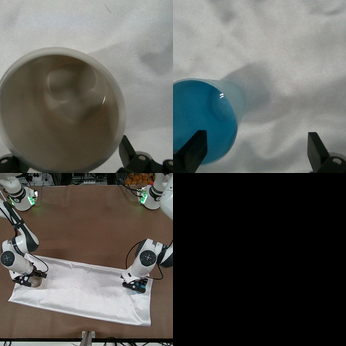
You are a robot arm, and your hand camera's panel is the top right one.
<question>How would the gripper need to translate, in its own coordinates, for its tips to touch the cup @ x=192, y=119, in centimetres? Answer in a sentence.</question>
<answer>My fingers reach the cup @ x=192, y=119 once I move 7.4 cm left, 1.0 cm up and 2.6 cm forward.</answer>
